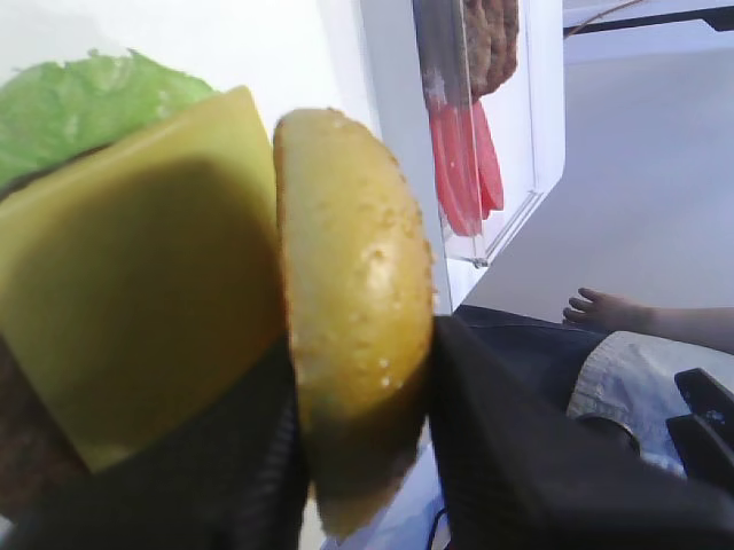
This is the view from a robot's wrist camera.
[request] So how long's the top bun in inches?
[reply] about 3.1 inches
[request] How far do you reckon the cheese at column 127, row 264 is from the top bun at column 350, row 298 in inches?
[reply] about 2.3 inches
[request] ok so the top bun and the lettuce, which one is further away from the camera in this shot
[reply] the lettuce
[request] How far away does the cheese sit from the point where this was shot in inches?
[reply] about 4.7 inches
